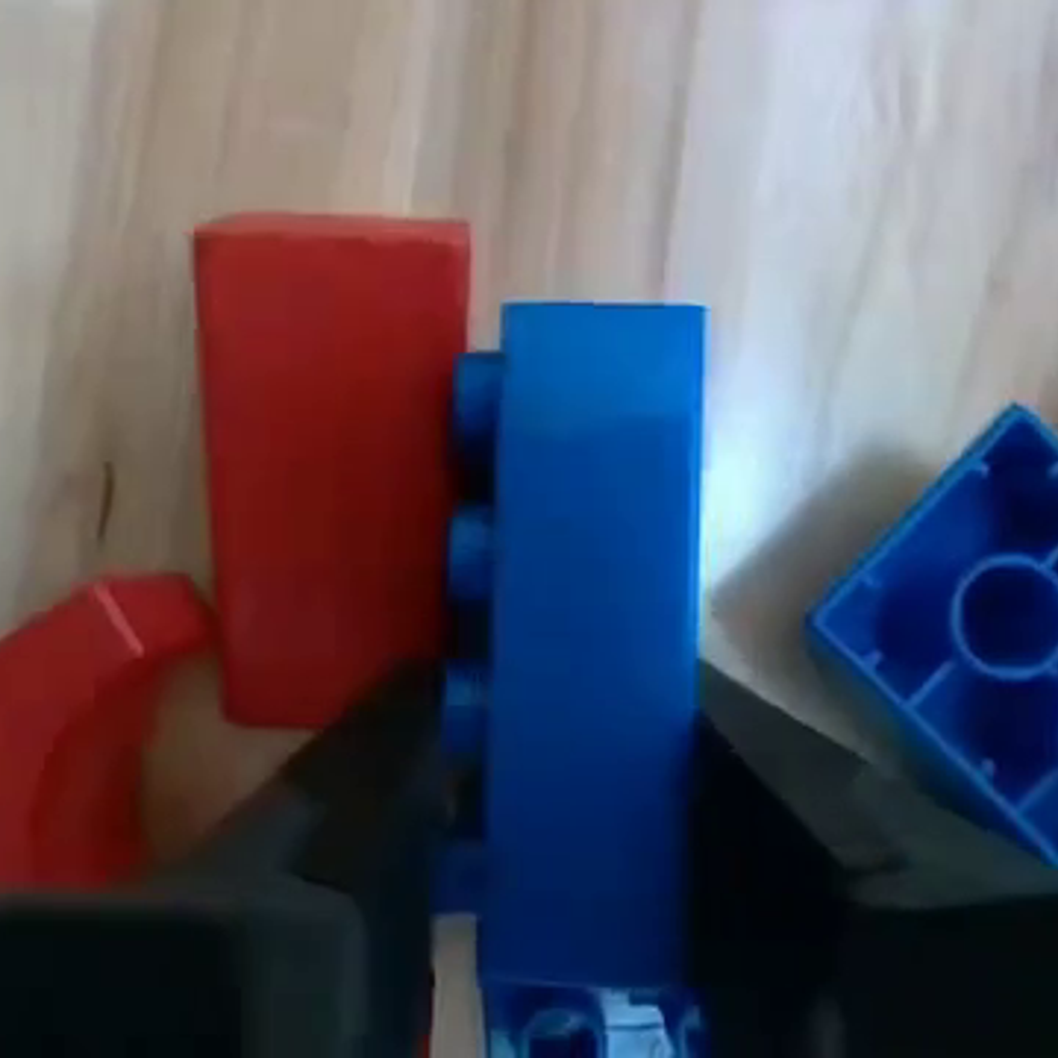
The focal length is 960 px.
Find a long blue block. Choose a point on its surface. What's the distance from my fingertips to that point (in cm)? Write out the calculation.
Where the fingertips would meet: at (529, 696), depth: about 10.9 cm
Long blue block: at (601, 530), depth: about 8.5 cm
Forward = object depth - fingertip depth = 8.5 - 10.9 = -2.4 cm
Right of the fingertips: about 0.4 cm
Down from the fingertips: about -1.9 cm
Total distance = sqrt(forward^2 + right^2 + down^2) = sqrt((-2.4)^2 + 0.4^2 + (-1.9)^2) = 3.1 cm
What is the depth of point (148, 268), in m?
0.123
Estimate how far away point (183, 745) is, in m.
0.118
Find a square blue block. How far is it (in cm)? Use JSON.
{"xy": [1044, 662], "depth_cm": 9.6}
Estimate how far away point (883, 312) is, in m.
0.121
